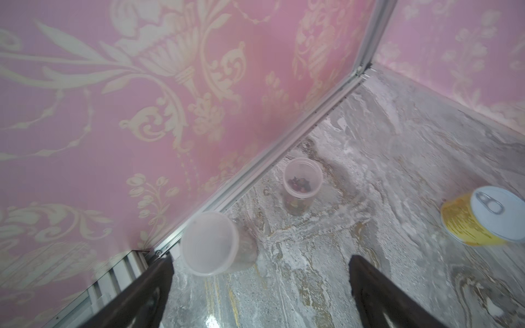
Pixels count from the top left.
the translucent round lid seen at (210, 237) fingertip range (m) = 0.096
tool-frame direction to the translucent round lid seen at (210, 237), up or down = down
